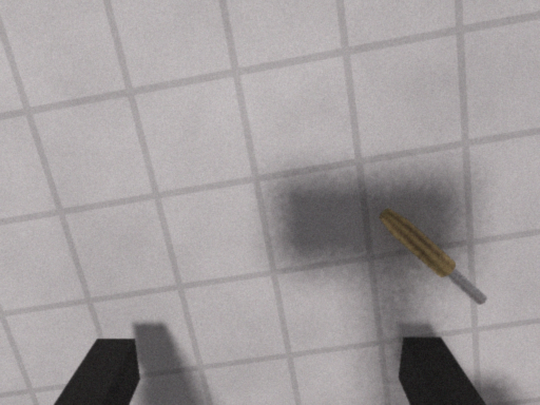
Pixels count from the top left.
Question: Is the plug near (428, 252) more distant from the camera than 10cm? (Y/N)
Answer: Y

Question: Can you tell how far the spot at pixel (343, 380) is from the camera? Round it.
Answer: around 15cm

Question: Distance between the plug near (428, 252) and the spot at pixel (295, 249) please
Round it.
Answer: around 4cm

Question: What's the z-distance of the spot at pixel (295, 249) from the camera? Round it.
Answer: around 13cm

